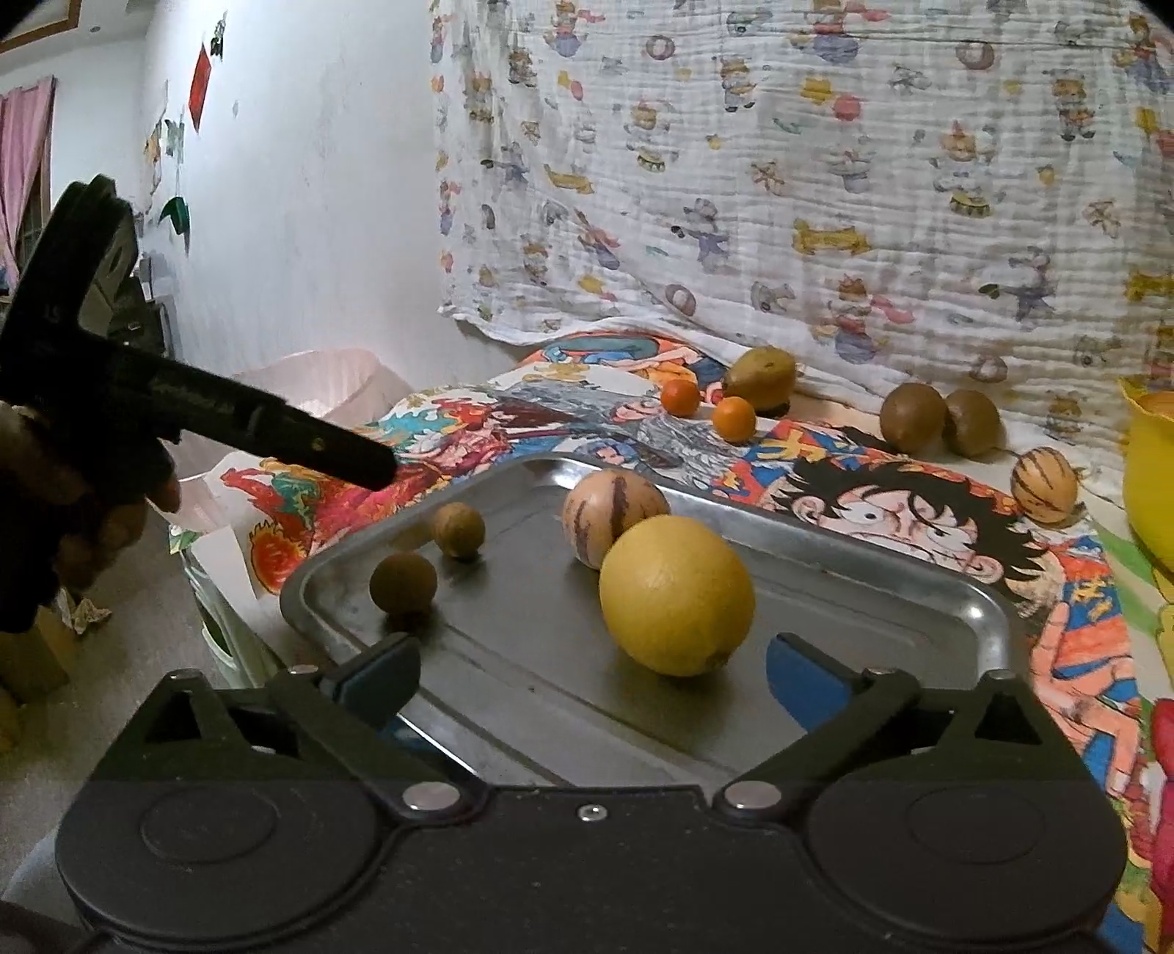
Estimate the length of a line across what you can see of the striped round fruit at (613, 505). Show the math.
Physical span: about 4.5 cm
Opposite edges: (569, 541), (645, 479)
Span in the image = sqrt((645 - 569)^2 + (541 - 479)^2) = 98 px
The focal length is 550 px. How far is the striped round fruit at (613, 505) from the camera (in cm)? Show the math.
Distance = focal length * physical span / span in the image = 550 * 4.5 / 98 = 25.3 cm
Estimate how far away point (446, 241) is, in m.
0.742
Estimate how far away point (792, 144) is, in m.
0.390
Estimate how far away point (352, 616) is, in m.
0.230
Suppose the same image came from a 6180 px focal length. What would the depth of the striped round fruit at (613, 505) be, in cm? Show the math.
Distance = focal length * physical span / span in the image = 6180 * 4.5 / 98 = 283.8 cm
